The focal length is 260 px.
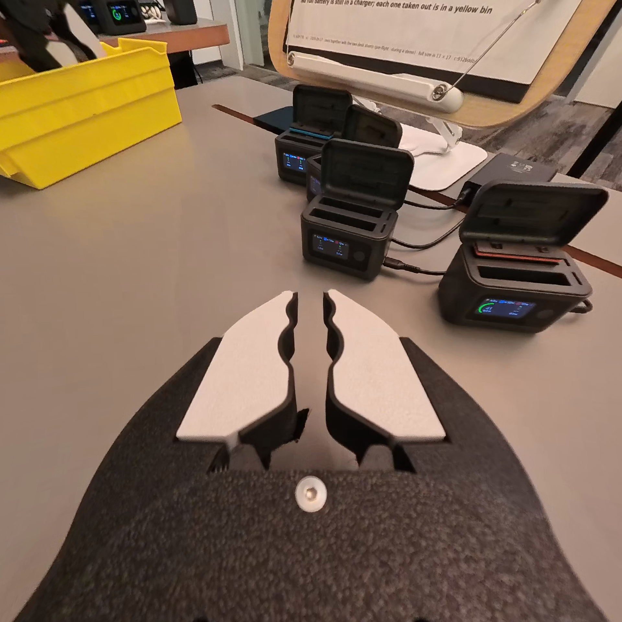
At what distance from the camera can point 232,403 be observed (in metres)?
0.071

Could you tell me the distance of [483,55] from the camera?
0.698 feet

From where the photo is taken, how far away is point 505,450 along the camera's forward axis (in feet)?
0.198

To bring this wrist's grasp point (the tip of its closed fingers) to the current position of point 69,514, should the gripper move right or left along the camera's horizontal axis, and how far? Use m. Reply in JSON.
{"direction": "left", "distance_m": 0.130}

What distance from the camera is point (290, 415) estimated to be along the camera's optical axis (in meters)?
0.075

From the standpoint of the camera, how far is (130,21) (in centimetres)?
51.0

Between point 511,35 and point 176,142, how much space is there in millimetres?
444

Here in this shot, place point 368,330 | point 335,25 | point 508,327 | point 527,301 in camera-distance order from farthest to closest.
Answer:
point 335,25, point 508,327, point 527,301, point 368,330

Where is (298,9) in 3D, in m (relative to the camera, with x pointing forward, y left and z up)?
(0.302, 0.015, 0.349)

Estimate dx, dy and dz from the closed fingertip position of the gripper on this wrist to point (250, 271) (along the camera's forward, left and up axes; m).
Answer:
(0.106, 0.058, 0.029)

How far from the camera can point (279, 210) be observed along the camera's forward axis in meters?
0.310

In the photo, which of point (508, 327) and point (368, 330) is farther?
point (508, 327)

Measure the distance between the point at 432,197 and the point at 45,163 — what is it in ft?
1.618

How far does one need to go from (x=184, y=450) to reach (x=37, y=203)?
17.30 inches

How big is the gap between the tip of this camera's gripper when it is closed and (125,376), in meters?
0.151

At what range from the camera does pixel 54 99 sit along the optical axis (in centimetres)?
31.7

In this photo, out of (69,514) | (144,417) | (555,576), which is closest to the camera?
(555,576)

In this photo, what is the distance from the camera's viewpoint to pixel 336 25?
278 mm

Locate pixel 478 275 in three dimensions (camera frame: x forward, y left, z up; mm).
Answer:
(176, -112, 24)

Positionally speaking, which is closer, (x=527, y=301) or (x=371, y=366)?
(x=371, y=366)

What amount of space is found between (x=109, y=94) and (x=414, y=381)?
0.532 m

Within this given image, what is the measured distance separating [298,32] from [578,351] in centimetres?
43.3

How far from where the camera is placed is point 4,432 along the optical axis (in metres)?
0.166

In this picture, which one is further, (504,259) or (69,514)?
(504,259)

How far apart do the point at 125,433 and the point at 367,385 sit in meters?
0.064

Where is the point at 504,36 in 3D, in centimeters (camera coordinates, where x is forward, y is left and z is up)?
(20.4, -15.1, 21.4)

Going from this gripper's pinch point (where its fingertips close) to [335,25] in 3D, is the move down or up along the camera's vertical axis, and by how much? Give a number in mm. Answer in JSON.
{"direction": "up", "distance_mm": 298}
